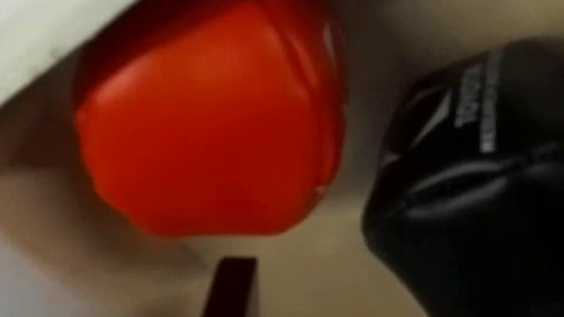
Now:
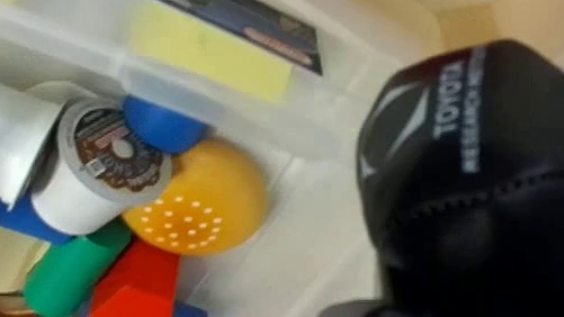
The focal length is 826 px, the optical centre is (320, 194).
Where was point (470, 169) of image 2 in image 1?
moved
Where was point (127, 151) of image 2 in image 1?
out of view
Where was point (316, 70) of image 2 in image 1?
out of view
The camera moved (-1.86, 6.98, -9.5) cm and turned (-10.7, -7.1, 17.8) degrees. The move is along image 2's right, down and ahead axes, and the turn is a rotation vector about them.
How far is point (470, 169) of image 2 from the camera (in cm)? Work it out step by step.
Match in image 1: it moved, so can't triangulate
Depth ≈ 13.4 cm
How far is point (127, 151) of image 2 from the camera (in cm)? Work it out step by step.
Match in image 1: out of view, so can't triangulate
Depth ≈ 34.1 cm
